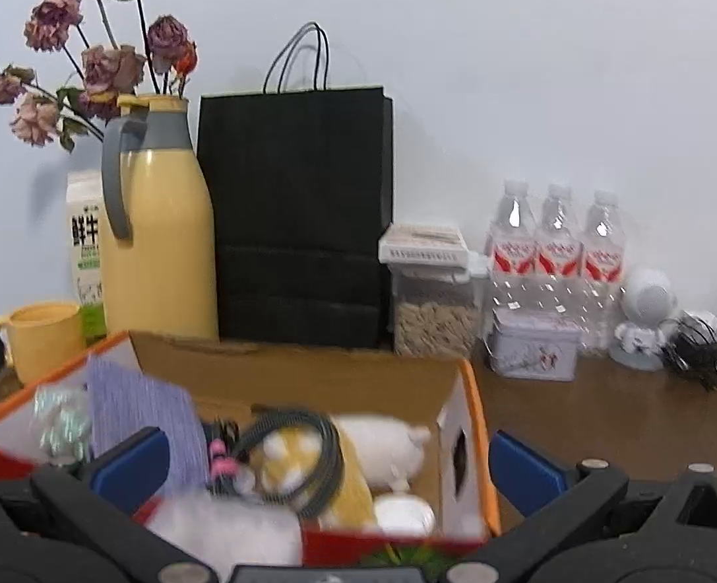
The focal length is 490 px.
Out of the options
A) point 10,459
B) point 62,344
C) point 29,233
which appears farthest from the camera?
point 29,233

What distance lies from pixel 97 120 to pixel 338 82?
0.355 m

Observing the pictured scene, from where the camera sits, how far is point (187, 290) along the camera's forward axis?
1.686 ft

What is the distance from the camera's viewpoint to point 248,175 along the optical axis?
59.9 centimetres

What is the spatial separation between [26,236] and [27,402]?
69.4 centimetres

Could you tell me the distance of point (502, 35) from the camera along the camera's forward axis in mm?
590

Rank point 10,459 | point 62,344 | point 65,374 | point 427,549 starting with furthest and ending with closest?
point 62,344 → point 65,374 → point 10,459 → point 427,549

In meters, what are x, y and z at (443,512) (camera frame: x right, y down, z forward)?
(0.059, 0.148, 0.306)

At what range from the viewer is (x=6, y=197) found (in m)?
0.803

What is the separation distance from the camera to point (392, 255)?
528 millimetres

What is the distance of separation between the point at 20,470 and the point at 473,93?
0.650 meters

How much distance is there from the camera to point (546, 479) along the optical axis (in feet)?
0.328

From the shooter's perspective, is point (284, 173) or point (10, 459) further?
point (284, 173)

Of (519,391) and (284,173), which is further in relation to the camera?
(284,173)

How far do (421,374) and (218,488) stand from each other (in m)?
0.204

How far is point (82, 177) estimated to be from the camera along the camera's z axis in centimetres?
59.0

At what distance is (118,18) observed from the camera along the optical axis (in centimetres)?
67.7

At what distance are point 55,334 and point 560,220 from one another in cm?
63.3

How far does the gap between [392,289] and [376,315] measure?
0.139ft

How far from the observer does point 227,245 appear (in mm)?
621

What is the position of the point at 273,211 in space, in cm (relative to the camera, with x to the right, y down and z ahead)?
(-10.5, -10.0, 59.9)

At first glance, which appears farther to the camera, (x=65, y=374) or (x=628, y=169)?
(x=628, y=169)

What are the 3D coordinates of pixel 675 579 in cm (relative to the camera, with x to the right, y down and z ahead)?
(4.3, 3.7, 4.7)
